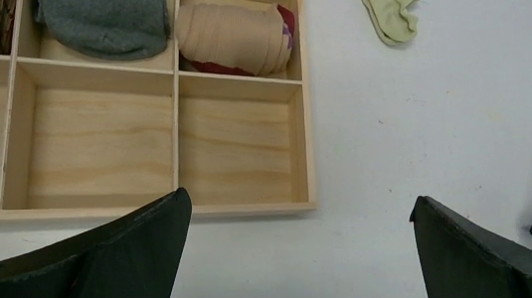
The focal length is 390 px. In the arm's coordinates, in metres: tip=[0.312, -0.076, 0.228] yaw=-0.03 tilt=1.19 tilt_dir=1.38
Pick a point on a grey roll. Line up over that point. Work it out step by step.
Grey roll: pixel (100, 13)
Spot straight below the gripper: (221, 238)
Offset right in the image ~ -0.116 m
Offset up in the image ~ 0.172 m
Image right, in the arm's axes = (cos(yaw), sin(yaw)) = (cos(-0.03), sin(-0.03)) = (1.000, -0.030)
Image up, in the arm's axes = (-sin(yaw), cos(yaw)) = (0.030, 1.000)
Move = offset right * image right + offset up * image up = -0.116 * (1.000, -0.030) + 0.172 * (0.030, 1.000) = (-0.111, 0.175) m
Goal = tip + move = (0.312, -0.076) + (-0.111, 0.175) = (0.201, 0.099) m
Length of the move = sqrt((-0.111)**2 + 0.175**2) = 0.207 m
Lined up before the move (within 0.02 m)? 0.207 >= 0.02, so no
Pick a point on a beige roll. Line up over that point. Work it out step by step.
Beige roll: pixel (234, 37)
Spot straight below the gripper: (221, 238)
Offset right in the image ~ -0.012 m (measured parallel to the ground, though from here the point appears right of the landing spot)
Offset up in the image ~ 0.162 m
Image right, in the arm's axes = (cos(yaw), sin(yaw)) = (cos(-0.03), sin(-0.03)) = (1.000, -0.030)
Image up, in the arm's axes = (-sin(yaw), cos(yaw)) = (0.030, 1.000)
Move = offset right * image right + offset up * image up = -0.012 * (1.000, -0.030) + 0.162 * (0.030, 1.000) = (-0.007, 0.162) m
Goal = tip + move = (0.312, -0.076) + (-0.007, 0.162) = (0.305, 0.086) m
Length of the move = sqrt((-0.007)**2 + 0.162**2) = 0.162 m
Lined up before the move (within 0.02 m)? 0.162 >= 0.02, so no
